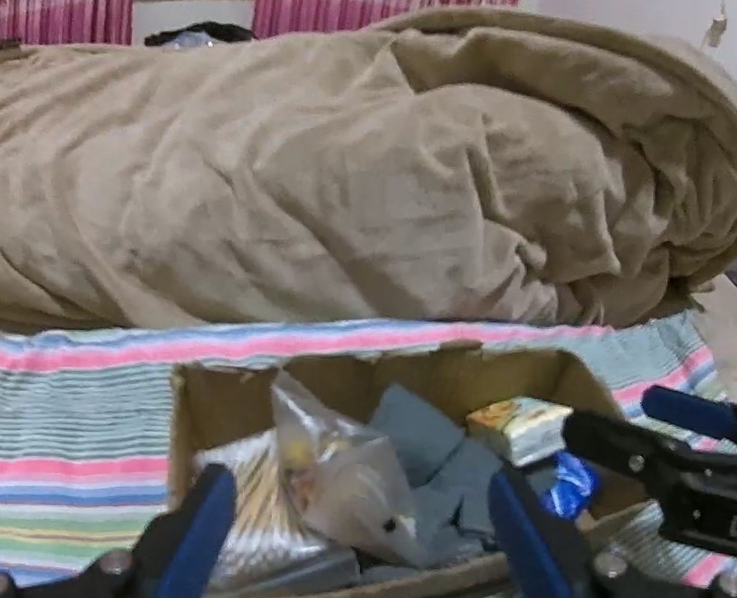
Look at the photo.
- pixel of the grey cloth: column 436, row 451
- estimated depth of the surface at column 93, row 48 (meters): 0.529
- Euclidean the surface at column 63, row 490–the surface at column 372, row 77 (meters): 0.499
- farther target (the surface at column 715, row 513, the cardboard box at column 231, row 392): cardboard box at column 231, row 392
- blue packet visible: True.
